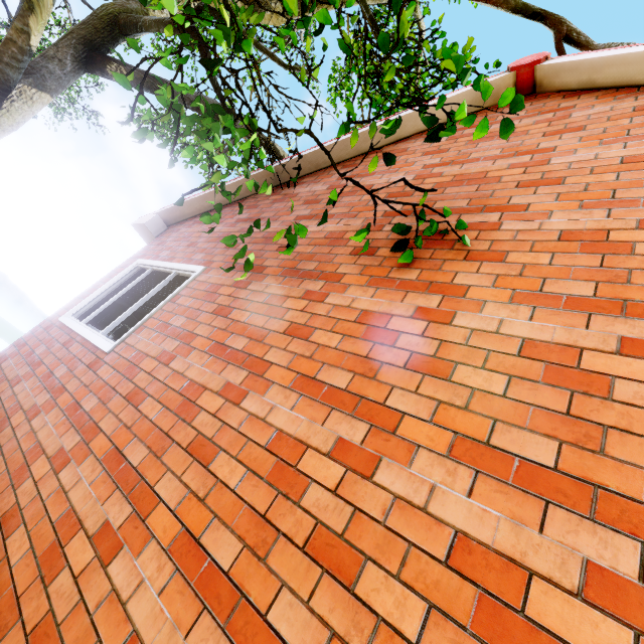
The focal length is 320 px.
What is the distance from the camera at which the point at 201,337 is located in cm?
283

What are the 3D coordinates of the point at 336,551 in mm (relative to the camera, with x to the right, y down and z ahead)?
(59, 930, 1302)

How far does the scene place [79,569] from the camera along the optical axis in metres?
1.67

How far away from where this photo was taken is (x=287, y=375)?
2111mm

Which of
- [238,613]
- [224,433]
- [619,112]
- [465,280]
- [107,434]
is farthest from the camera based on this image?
[619,112]

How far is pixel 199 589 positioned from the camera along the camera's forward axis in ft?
4.56

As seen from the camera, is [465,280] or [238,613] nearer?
[238,613]

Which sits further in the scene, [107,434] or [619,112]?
[619,112]

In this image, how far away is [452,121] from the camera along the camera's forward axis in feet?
7.35

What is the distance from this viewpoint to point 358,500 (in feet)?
4.62

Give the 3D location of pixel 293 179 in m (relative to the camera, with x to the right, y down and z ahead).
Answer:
(-0.29, -1.42, 3.21)

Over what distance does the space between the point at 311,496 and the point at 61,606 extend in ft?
4.38

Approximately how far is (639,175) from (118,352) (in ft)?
14.9

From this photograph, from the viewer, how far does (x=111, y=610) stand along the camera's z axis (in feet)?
4.79

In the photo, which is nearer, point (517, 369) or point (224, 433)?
point (517, 369)

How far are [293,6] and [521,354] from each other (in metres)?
2.77

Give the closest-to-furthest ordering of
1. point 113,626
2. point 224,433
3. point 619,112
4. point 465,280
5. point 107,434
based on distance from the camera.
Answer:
point 113,626
point 224,433
point 465,280
point 107,434
point 619,112

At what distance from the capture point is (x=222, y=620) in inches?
50.3

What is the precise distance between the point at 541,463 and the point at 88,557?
2.24m

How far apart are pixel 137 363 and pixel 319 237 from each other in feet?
6.97

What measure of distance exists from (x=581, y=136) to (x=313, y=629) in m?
4.05

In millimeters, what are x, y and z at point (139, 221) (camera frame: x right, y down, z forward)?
(-3292, -1805, 5805)

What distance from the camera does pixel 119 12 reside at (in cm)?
533
